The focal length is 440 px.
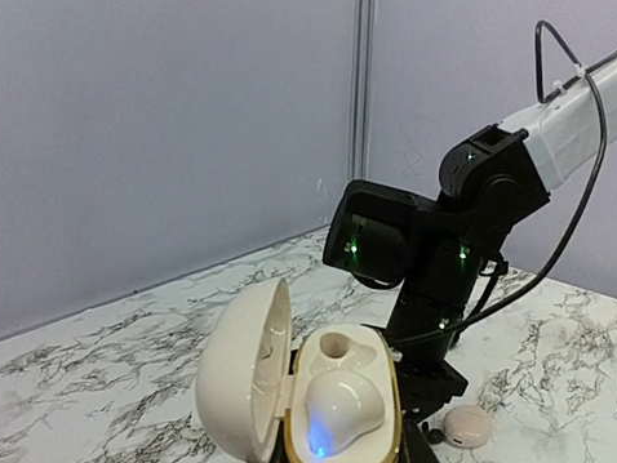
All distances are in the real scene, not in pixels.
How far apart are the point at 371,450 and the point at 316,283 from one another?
616 mm

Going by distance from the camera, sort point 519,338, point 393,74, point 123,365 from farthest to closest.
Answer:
1. point 393,74
2. point 519,338
3. point 123,365

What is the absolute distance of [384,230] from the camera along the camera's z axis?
313 millimetres

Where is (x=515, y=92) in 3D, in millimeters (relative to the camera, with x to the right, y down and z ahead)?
(375, -253, 702)

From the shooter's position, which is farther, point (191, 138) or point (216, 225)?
point (216, 225)

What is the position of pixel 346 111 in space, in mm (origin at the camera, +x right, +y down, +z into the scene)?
(83, -264, 933)

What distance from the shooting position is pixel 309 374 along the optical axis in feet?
0.320

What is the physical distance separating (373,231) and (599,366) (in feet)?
1.253

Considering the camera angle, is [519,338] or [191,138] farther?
[191,138]

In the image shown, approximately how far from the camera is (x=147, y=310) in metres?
0.599

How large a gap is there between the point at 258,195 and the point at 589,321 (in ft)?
2.001

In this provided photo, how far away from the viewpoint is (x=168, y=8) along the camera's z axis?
1.912 ft

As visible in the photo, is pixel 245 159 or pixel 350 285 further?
pixel 245 159

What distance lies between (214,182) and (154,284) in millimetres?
202

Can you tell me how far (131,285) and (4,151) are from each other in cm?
29.0

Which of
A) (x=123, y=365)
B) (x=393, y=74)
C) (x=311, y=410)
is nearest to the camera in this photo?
(x=311, y=410)

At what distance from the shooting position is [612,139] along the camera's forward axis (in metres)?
0.278

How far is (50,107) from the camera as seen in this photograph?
0.505 m

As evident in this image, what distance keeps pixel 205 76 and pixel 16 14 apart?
320mm

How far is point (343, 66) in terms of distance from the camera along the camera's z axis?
891 millimetres

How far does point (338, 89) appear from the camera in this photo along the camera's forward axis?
0.898 meters

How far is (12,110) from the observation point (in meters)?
0.467

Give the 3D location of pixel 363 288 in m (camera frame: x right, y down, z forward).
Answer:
(0.085, 0.089, 0.674)
